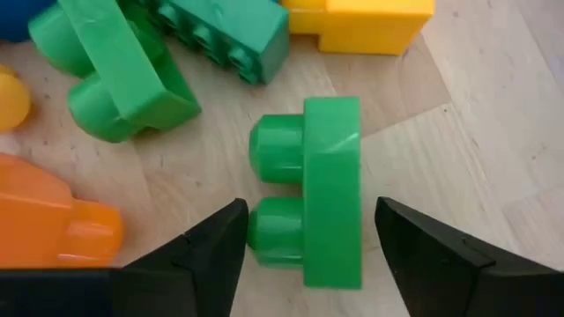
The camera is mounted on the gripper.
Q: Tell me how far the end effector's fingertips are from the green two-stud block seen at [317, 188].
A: The fingertips are 22 millimeters from the green two-stud block seen at [317, 188].
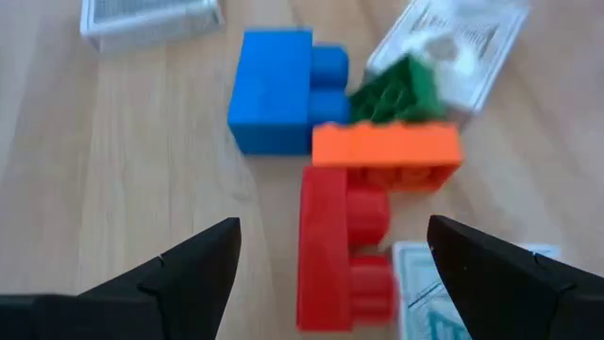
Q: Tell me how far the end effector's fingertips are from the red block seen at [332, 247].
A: The fingertips are 10 millimeters from the red block seen at [332, 247].
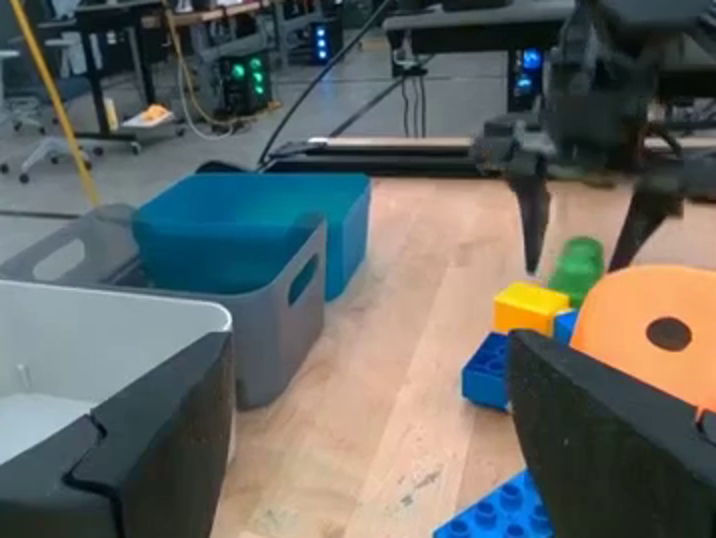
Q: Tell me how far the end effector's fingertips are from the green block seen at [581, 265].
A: The fingertips are 374 millimeters from the green block seen at [581, 265].
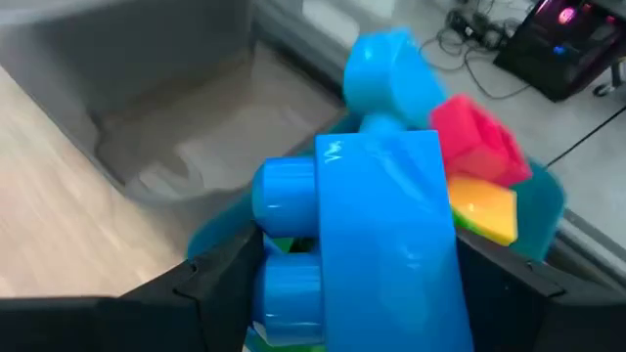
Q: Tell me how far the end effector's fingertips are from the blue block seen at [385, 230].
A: The fingertips are 24 millimeters from the blue block seen at [385, 230].
